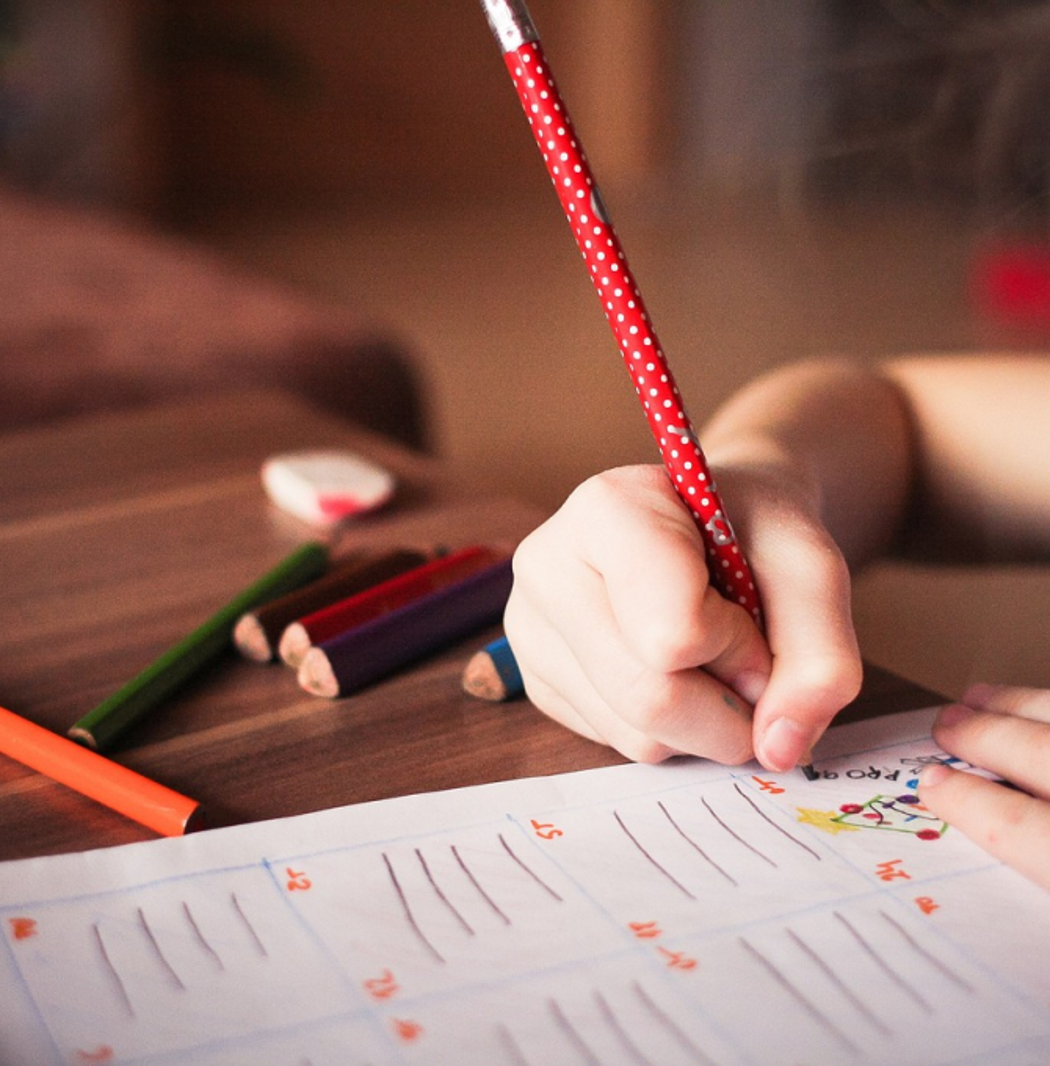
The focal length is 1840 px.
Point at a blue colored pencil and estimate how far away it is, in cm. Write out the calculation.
Position in the image: (494, 673)
Endpoints: (491, 701), (500, 637)
Size in the image = √((500 - 491)² + (701 - 637)²) = 65 px
Actual size ≈ 1.3 cm
Depth = focal length × actual size / size in the image = 1840 × 1.3 / 65 = 36.8 cm
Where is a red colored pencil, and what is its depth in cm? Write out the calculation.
Position in the image: (380, 601)
Endpoints: (279, 648), (491, 549)
Size in the image = √((491 - 279)² + (648 - 549)²) = 234 px
Actual size ≈ 5.0 cm
Depth = focal length × actual size / size in the image = 1840 × 5.0 / 234 = 39.3 cm
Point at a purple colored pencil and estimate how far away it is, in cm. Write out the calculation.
Position in the image: (406, 634)
Endpoints: (300, 684), (511, 582)
Size in the image = √((511 - 300)² + (684 - 582)²) = 234 px
Actual size ≈ 4.9 cm
Depth = focal length × actual size / size in the image = 1840 × 4.9 / 234 = 38.5 cm
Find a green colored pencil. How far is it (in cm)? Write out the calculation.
Position in the image: (195, 651)
Endpoints: (82, 742), (326, 547)
Size in the image = √((326 - 82)² + (742 - 547)²) = 312 px
Actual size ≈ 6.5 cm
Depth = focal length × actual size / size in the image = 1840 × 6.5 / 312 = 38.3 cm
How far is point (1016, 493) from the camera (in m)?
0.507
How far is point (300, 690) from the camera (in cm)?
37.9
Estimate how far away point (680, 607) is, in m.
0.322
